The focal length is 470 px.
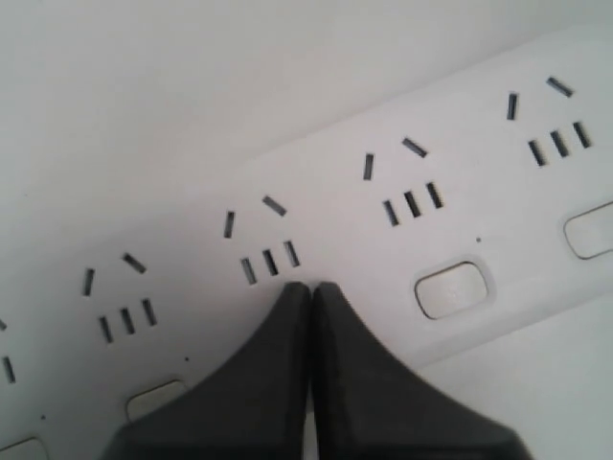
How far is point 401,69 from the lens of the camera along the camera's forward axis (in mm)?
141

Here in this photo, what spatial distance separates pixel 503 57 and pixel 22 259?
0.483 ft

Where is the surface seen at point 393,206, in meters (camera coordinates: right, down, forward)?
(0.024, -0.001, 0.127)

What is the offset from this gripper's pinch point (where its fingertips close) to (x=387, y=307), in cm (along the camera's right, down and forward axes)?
(2.0, -0.8, 0.4)

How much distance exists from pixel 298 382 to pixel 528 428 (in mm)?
79

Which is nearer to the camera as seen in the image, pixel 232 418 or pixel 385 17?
pixel 232 418

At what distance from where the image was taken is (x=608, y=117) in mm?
126

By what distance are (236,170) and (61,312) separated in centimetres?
6.0

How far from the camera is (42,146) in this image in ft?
0.483

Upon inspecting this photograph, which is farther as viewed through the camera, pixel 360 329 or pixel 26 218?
pixel 26 218

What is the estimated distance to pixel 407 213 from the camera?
0.127m

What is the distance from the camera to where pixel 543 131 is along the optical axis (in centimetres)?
12.7

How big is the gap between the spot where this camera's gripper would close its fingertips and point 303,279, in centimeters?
1.6

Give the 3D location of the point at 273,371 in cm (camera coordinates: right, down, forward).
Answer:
(-0.5, 2.6, 7.5)

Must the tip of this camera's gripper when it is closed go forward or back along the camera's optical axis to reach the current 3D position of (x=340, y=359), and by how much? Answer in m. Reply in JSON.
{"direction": "back", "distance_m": 0.040}

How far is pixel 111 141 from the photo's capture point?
0.478 feet

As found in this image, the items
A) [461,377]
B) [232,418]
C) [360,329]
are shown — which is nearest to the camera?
[232,418]

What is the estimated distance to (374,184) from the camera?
0.128 metres

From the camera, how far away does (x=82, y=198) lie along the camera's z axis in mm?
142

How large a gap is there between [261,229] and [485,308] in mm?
62

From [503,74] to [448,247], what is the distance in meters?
0.050

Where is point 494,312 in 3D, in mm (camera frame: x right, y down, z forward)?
(49, 27, 123)

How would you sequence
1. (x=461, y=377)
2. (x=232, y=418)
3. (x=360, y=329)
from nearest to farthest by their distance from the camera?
(x=232, y=418)
(x=360, y=329)
(x=461, y=377)

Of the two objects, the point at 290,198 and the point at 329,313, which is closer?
the point at 329,313

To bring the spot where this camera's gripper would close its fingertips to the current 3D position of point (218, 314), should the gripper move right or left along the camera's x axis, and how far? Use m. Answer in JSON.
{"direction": "left", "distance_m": 0.025}

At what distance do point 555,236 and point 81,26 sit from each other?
0.154m

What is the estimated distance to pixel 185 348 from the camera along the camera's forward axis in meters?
0.125
